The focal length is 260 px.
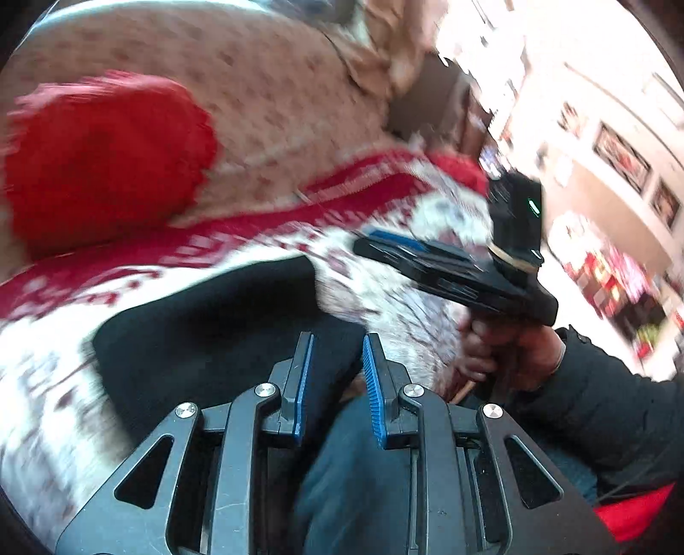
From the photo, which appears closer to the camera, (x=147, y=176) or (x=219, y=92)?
(x=147, y=176)

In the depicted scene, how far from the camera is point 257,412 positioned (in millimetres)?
68

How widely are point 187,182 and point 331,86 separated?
1.857 feet

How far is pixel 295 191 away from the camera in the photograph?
63.9 centimetres

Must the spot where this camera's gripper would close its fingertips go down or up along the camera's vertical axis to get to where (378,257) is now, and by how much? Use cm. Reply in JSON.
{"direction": "up", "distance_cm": 5.4}

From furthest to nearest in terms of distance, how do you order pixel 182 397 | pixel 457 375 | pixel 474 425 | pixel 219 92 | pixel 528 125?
pixel 528 125 → pixel 219 92 → pixel 457 375 → pixel 182 397 → pixel 474 425

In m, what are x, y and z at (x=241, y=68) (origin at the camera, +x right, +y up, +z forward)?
(-0.233, 0.508, 0.450)

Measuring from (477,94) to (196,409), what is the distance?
1510mm

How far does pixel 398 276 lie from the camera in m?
0.401

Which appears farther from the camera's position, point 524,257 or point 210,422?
point 524,257

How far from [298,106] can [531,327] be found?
74.4 cm

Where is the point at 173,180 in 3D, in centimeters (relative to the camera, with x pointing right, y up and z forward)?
(-27.6, 16.7, 35.8)

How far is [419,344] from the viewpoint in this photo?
0.312m

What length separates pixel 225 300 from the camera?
0.646ft

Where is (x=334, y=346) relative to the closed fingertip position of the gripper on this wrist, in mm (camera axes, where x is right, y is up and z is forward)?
(-3, -22, 90)

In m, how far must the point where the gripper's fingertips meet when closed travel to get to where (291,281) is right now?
0.116

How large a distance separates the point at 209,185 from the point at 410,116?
91.4 cm

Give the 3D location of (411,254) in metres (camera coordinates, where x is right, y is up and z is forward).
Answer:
(0.056, 0.020, 0.197)

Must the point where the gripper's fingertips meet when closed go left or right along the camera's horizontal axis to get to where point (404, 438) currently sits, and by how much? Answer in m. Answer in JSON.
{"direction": "right", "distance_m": 0.020}

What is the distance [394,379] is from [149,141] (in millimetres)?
444

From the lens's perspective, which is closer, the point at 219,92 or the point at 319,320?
the point at 319,320

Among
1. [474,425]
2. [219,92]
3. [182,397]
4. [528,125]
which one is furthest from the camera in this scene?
[528,125]

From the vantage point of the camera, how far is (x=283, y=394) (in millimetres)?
79

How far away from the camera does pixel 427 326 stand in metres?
0.343

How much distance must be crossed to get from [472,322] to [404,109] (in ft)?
3.511

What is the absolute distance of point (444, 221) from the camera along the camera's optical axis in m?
0.535

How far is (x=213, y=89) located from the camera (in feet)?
1.422
